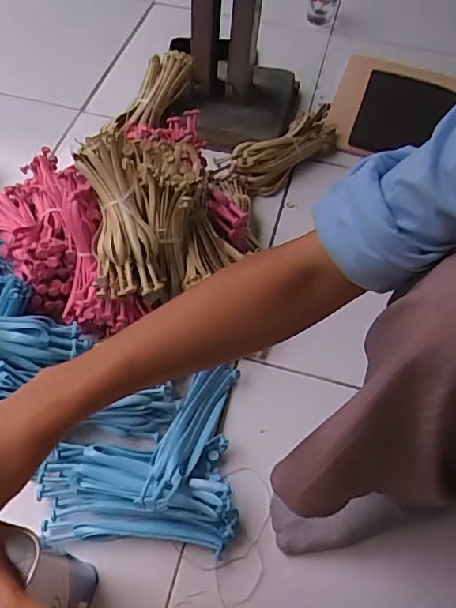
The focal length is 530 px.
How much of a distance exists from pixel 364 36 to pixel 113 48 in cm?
64.9

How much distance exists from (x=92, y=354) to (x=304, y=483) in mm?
193

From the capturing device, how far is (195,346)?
1.192ft

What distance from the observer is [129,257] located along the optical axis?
1.923 feet

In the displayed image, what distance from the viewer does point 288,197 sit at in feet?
2.703

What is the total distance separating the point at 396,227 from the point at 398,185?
0.024m

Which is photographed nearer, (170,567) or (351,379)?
(170,567)

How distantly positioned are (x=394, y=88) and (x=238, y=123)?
0.966ft

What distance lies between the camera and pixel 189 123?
30.32 inches

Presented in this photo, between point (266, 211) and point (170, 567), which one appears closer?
point (170, 567)

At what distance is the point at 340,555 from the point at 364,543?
30 mm

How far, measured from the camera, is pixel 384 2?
111.1 cm

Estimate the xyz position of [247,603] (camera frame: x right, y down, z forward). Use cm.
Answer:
(2.0, 30.6, 54.4)

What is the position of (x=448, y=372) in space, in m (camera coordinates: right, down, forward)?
(0.118, 0.037, 0.286)

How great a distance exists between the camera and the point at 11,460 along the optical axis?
1.057ft

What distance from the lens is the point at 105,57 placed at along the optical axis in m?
1.377

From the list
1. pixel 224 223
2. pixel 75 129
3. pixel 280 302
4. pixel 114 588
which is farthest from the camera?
pixel 75 129

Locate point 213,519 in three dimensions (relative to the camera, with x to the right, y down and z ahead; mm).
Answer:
(-15, 227, 559)

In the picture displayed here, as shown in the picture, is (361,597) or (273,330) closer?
(273,330)

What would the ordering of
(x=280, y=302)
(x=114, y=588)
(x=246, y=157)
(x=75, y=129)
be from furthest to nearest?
(x=75, y=129)
(x=246, y=157)
(x=114, y=588)
(x=280, y=302)

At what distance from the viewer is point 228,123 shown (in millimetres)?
852

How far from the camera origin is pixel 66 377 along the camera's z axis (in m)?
0.337

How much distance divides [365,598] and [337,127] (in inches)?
26.61
